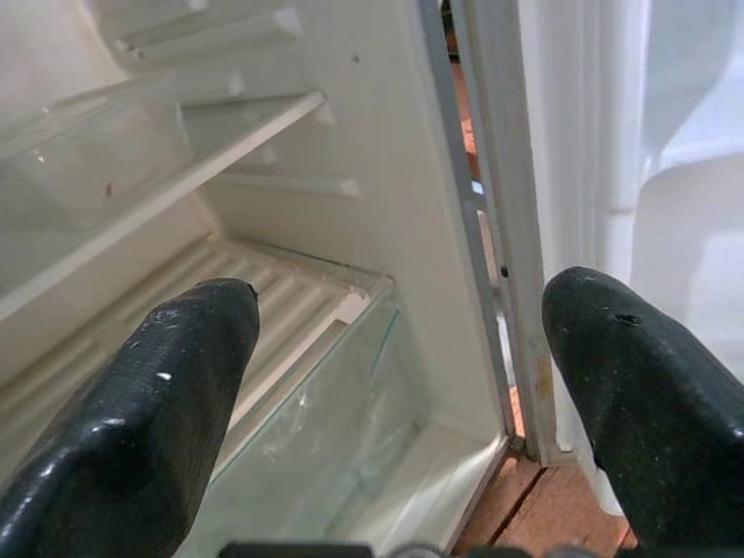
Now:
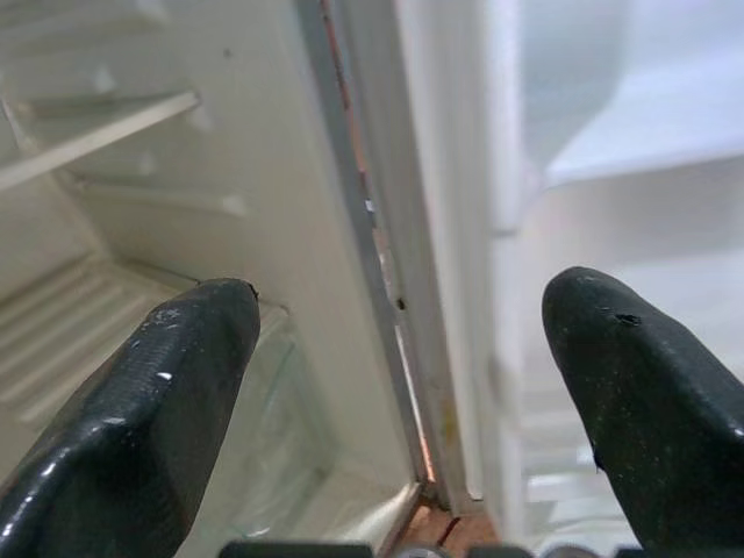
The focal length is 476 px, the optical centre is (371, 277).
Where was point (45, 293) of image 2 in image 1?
[175, 269]
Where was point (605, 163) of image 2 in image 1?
[716, 145]
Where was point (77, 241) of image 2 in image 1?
[195, 223]
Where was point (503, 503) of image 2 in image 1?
hidden
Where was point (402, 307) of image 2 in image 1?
[505, 274]
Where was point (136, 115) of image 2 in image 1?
[270, 115]
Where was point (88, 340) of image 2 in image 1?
hidden
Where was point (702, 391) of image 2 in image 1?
on the gripper
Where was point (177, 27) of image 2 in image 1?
[311, 37]
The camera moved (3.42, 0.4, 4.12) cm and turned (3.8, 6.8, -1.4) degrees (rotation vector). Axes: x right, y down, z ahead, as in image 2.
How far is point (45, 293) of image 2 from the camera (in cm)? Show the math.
Match in image 1: (175, 269)
Lens distortion: small
Without the rotation = (175, 269) rotated by (-3.8, -6.8, 1.4) degrees = (105, 295)
Shift in x = 105 - 45 = 60 px
Pixels from centre = 105 - 371 = -266 px
Depth = (focal length * move right - pixels from centre * move ahead) / shift = (476 * 3.42 - (-266) * 4.12) / 60 = (1627.92 - (-1095.92)) / 60 = 2723.84 / 60 = 45.4 cm
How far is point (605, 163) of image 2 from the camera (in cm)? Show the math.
Match in image 1: (716, 145)
Lens distortion: small
Without the rotation = (716, 145) rotated by (-3.8, -6.8, 1.4) degrees = (635, 194)
Shift in y = 194 - 163 = 31 px
Pixels from centre = 194 - 277 = -83 px
Depth = (focal length * move down - pixels from centre * move ahead) / shift = (476 * 0.4 - (-83) * 4.12) / 31 = (190.4 - (-341.96)) / 31 = 532.36 / 31 = 17.2 cm
